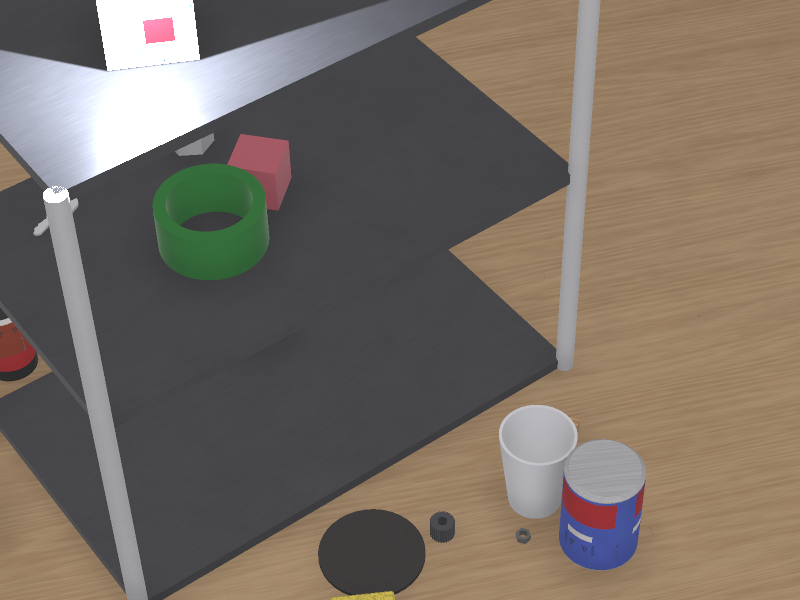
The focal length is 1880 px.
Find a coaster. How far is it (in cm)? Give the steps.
Pixel: (371, 552)
Endpoints: (318, 552), (425, 552)
Size in pixels = 425 − 318 = 107 px
True size ≈ 10.0 cm
Distance = focal length × true size / size in pixels = 1880 × 10.0 / 107 = 175.7 cm
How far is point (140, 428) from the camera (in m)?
1.860
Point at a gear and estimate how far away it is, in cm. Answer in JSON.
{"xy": [442, 526], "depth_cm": 176.2}
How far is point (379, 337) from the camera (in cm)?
194.0
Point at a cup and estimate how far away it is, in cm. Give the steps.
Pixel: (535, 445)
Endpoints: (538, 405), (538, 518)
Size in pixels = 518 − 405 = 113 px
True size ≈ 11.0 cm
Distance = focal length × true size / size in pixels = 1880 × 11.0 / 113 = 183.0 cm
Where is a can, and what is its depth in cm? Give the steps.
Pixel: (601, 504)
Endpoints: (595, 569), (608, 439)
Size in pixels = √((608 − 595)² + (569 − 439)²) = 131 px
True size ≈ 12.6 cm
Distance = focal length × true size / size in pixels = 1880 × 12.6 / 131 = 180.8 cm
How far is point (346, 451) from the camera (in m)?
1.835
